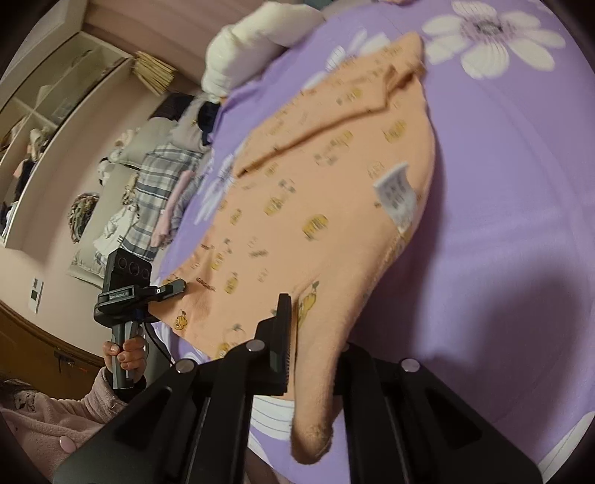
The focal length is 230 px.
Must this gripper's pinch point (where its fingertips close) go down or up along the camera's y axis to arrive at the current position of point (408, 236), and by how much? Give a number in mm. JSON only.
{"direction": "up", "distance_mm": 40}

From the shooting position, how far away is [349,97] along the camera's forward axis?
23.0 centimetres

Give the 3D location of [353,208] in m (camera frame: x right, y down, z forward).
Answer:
(0.039, -0.026, 0.160)

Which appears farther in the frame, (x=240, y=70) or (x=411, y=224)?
(x=240, y=70)

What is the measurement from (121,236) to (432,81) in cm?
116.6

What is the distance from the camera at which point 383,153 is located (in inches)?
6.32

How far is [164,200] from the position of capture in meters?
0.88

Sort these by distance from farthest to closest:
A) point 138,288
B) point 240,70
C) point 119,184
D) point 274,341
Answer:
1. point 119,184
2. point 240,70
3. point 138,288
4. point 274,341

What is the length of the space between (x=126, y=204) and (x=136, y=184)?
0.12 m

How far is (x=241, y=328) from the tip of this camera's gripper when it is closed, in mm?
88

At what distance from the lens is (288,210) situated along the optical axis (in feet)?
0.72

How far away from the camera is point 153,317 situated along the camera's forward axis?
0.935ft

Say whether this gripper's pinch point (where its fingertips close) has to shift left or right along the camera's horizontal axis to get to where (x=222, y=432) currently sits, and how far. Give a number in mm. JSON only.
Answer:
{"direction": "left", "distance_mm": 20}

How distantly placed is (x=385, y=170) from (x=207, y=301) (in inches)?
9.30

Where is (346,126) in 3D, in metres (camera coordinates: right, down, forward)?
(0.051, -0.124, 0.215)

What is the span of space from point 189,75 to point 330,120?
1.78m

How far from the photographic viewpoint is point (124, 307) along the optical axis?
9.07 inches

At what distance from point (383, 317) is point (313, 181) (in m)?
0.14

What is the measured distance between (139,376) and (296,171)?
35.5 centimetres

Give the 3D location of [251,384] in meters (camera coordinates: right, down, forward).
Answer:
(-0.016, 0.049, 0.068)

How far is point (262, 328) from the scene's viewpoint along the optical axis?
0.322 ft

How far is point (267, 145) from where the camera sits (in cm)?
33.5

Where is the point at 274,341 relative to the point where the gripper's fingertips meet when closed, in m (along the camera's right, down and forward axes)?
(-0.011, 0.002, -0.043)

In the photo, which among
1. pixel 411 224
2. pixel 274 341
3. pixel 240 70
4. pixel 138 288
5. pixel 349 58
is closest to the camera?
pixel 274 341

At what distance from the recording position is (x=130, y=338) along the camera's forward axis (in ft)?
0.77

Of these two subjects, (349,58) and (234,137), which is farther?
(234,137)

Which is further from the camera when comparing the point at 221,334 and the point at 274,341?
the point at 221,334
